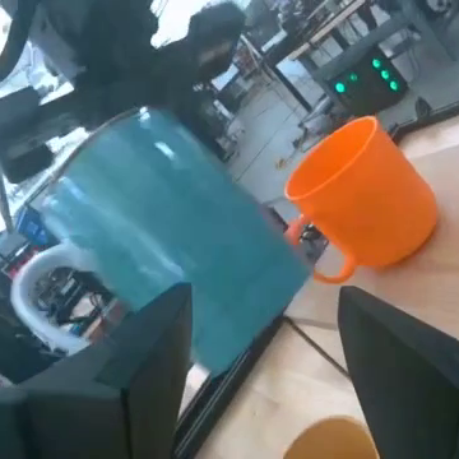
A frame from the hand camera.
fingertip-to-small orange mug at (357, 190) lateral offset = Right 7.3cm.
the small orange mug at (357, 190) distance along gripper axis = 17.7cm.
finger-to-teal mug at (157, 223) gap = 9.4cm.
